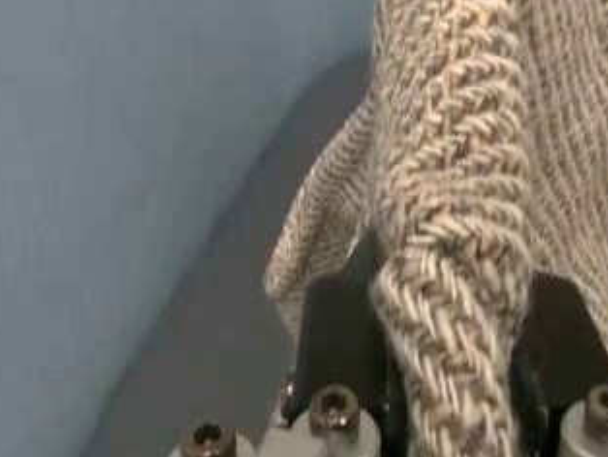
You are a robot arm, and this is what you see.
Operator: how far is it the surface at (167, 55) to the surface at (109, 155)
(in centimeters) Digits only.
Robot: 9.5
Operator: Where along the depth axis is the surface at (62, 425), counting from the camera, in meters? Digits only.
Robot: 0.540
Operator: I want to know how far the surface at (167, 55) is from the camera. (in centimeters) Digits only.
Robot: 59.9
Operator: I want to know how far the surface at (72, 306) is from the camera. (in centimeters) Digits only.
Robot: 53.6
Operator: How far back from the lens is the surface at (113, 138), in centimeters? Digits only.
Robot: 55.3
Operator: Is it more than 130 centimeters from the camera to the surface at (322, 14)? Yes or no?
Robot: No
